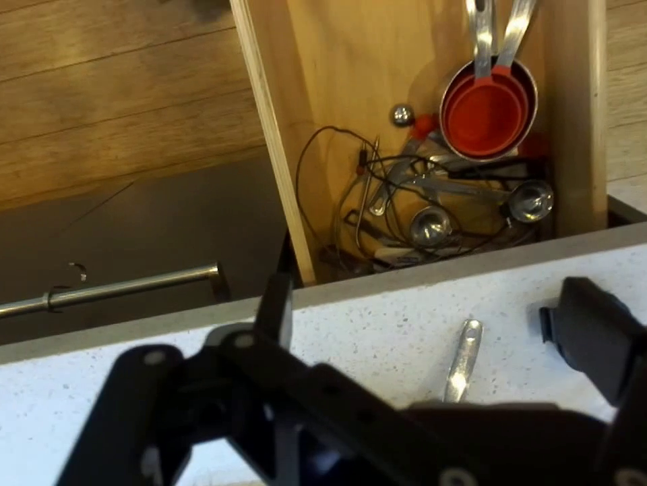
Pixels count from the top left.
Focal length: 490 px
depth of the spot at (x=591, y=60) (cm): 36.1
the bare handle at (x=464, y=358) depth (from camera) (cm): 37.3
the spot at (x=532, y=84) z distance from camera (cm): 43.2
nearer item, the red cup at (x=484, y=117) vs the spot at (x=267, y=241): red cup at (x=484, y=117)
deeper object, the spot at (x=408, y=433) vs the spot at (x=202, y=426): spot at (x=202, y=426)
